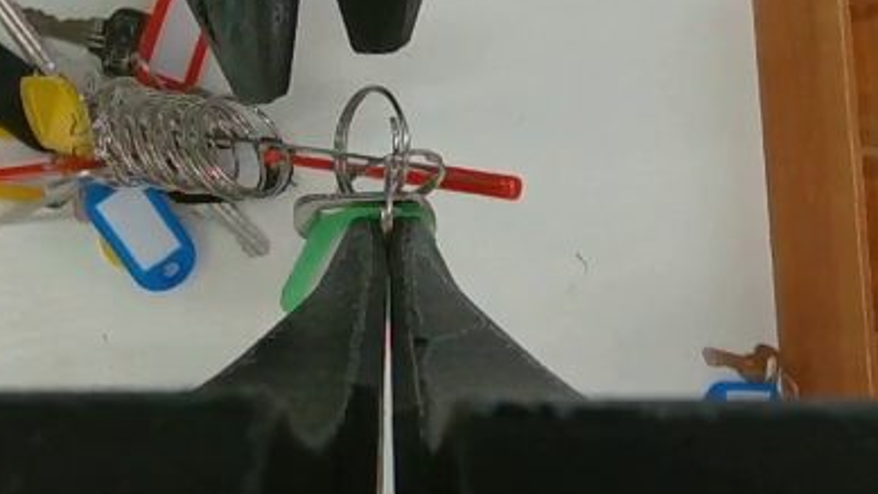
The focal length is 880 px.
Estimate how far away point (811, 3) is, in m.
0.410
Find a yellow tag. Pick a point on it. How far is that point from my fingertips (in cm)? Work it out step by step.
Where the fingertips would meet: at (390, 234), depth: about 14.9 cm
Yellow tag: at (57, 118), depth: about 24.9 cm
Forward = object depth - fingertip depth = 24.9 - 14.9 = 10.0 cm
Right of the fingertips: about -9.6 cm
Down from the fingertips: about -2.1 cm
Distance = sqrt(forward^2 + right^2 + down^2) = sqrt(10.0^2 + (-9.6)^2 + (-2.1)^2) = 14.0 cm
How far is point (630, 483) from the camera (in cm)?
3.2
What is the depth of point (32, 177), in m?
0.275
